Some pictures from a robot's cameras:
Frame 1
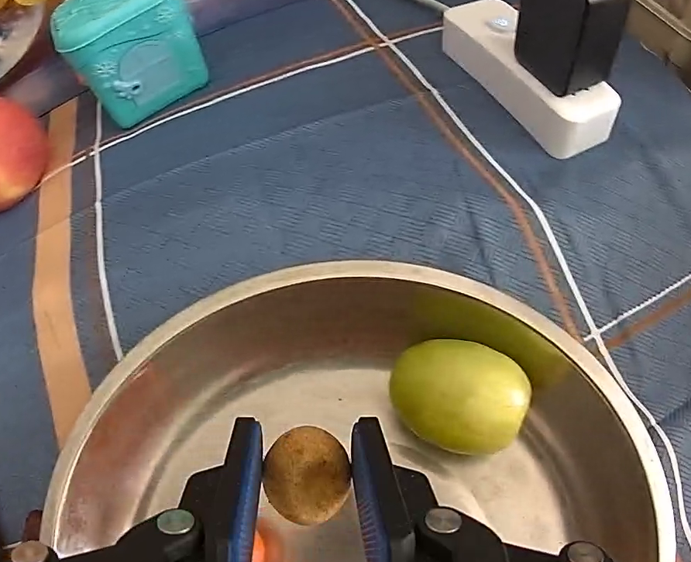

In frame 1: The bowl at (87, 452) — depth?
0.157 metres
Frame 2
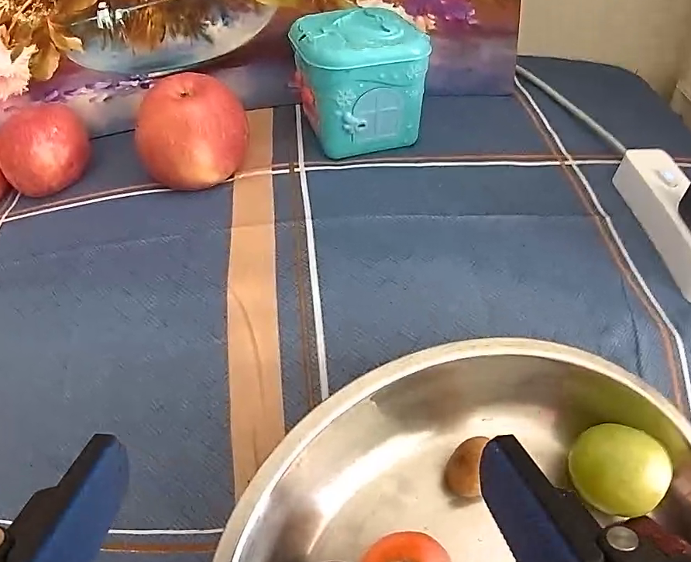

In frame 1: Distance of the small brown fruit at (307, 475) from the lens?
0.119 metres
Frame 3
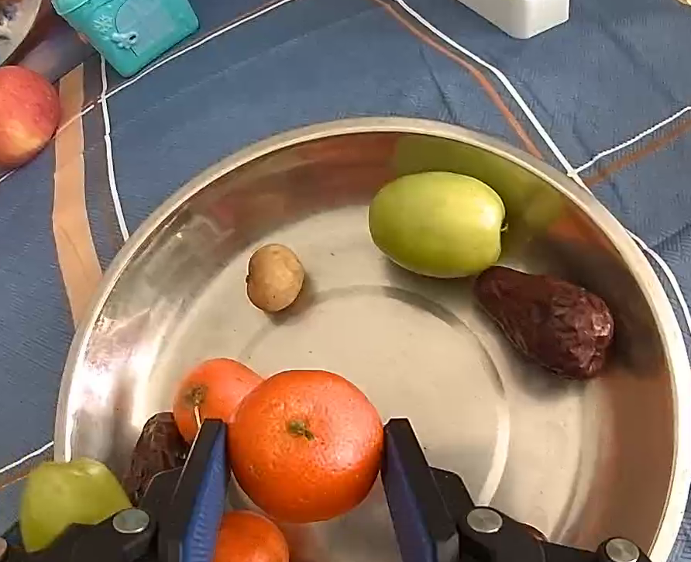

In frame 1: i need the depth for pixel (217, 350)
0.182 metres
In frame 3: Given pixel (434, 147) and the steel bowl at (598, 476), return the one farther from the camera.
pixel (434, 147)
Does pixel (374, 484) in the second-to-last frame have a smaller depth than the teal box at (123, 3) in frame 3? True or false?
true
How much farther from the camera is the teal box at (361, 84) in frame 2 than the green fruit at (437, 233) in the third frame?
0.118 metres
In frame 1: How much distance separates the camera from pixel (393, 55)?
0.282 metres
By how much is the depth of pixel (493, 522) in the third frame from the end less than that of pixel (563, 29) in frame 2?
0.250 metres
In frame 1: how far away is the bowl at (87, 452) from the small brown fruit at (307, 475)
0.099 metres
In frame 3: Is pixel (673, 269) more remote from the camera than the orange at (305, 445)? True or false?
true
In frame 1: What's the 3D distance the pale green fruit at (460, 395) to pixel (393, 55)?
0.225 metres
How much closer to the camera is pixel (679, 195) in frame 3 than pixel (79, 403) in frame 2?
0.038 metres
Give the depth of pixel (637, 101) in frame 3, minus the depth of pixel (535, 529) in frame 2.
0.122 metres
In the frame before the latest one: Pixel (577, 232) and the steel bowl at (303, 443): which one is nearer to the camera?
the steel bowl at (303, 443)
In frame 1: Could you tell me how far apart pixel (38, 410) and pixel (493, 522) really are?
0.215 metres
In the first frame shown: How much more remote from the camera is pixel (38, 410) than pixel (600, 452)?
0.047 metres
